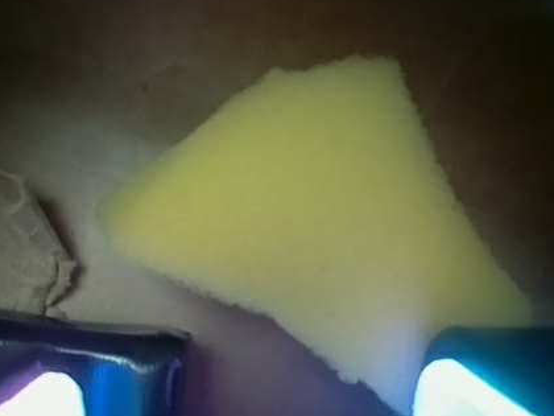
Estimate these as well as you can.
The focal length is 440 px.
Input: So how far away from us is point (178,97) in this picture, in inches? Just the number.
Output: 3.4
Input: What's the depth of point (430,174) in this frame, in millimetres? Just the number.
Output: 91
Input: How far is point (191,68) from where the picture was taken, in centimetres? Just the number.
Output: 8.5
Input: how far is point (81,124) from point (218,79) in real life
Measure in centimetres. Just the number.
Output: 2.9
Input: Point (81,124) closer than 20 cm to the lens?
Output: yes
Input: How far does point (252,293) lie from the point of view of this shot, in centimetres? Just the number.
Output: 8.5
